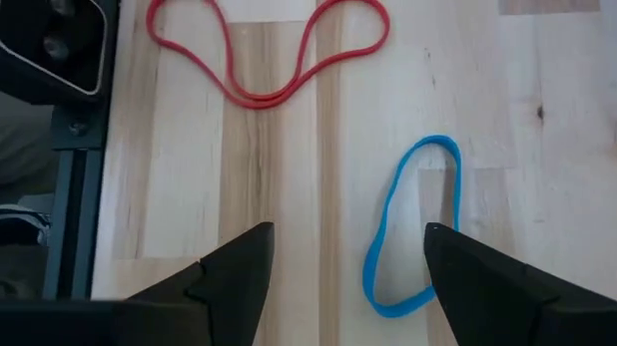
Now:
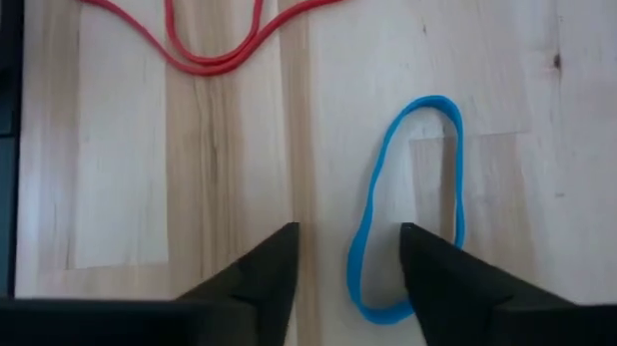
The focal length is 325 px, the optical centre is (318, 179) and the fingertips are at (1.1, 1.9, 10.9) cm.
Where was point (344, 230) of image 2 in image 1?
[362, 239]
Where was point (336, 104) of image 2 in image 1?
[360, 137]
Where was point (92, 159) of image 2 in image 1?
[161, 171]
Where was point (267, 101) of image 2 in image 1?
[303, 132]
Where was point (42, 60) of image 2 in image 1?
[126, 91]
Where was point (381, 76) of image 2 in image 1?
[398, 116]
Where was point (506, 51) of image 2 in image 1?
[499, 103]
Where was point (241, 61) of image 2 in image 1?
[284, 99]
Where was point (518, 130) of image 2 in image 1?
[506, 166]
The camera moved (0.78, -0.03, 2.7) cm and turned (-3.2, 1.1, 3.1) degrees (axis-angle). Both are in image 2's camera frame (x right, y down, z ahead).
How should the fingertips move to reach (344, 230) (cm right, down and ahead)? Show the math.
Same point in image 1: (362, 239)
Lens distortion: small
Corrected for the turn = (362, 239) rotated by (3.2, -1.1, -3.1) degrees = (358, 218)
Shift in x = 358 - 344 = 14 px
Pixels from centre = 358 - 318 = 40 px
Depth = (focal length × move right - pixels from centre × move ahead) / shift = (325 × 0.78 - 40 × 2.7) / 14 = (253.5 - 108) / 14 = 145.5 / 14 = 10.4 cm
Right of the camera = (x - centre x) × depth / focal length = (344 - 318) × 10.4 / 325 = 0.8 cm
Down from the camera = (y - centre y) × depth / focal length = (230 - 179) × 10.4 / 325 = 1.6 cm
From the fingertips = (right, down, depth) - fingertips = (0.8, 1.6, 10.4) - (1.1, 1.9, 10.9) = (-0.3, -0.3, -0.5) cm
Would closing now pinch that exact spot? yes
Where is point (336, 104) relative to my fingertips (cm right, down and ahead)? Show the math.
Same point in image 1: (360, 137)
Lens distortion: small
Corrected for the turn = (360, 137) rotated by (3.2, -1.1, -3.1) degrees = (351, 116)
Shift in x = 351 - 336 = 15 px
Pixels from centre = 351 - 318 = 33 px
Depth = (focal length × move right - pixels from centre × move ahead) / shift = (325 × 0.78 - 33 × 2.7) / 15 = (253.5 - 89.1) / 15 = 164.4 / 15 = 11.0 cm
Right of the camera = (x - centre x) × depth / focal length = (336 - 318) × 11.0 / 325 = 0.6 cm
Down from the camera = (y - centre y) × depth / focal length = (104 - 179) × 11.0 / 325 = -2.5 cm
From the fingertips = (right, down, depth) - fingertips = (0.6, -2.5, 11.0) - (1.1, 1.9, 10.9) = (-0.5, -4.4, 0.1) cm
Would closing now pinch that exact spot? no
